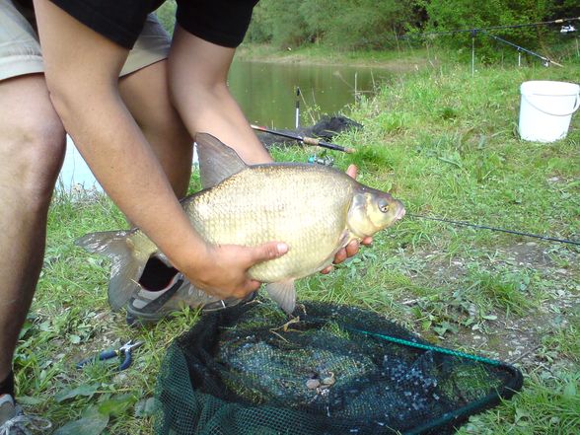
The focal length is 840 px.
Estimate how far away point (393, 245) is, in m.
3.162
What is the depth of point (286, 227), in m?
2.311
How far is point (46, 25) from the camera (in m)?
2.042
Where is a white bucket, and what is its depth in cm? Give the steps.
Location: (546, 109)
Endpoints: (525, 139), (566, 82)
Apparent span = sqrt((566 - 525)**2 + (139 - 82)**2) = 70 px
Physical span ~ 35.0 cm
Depth = focal length * physical span / apparent span = 840 * 35.0 / 70 = 420.0 cm
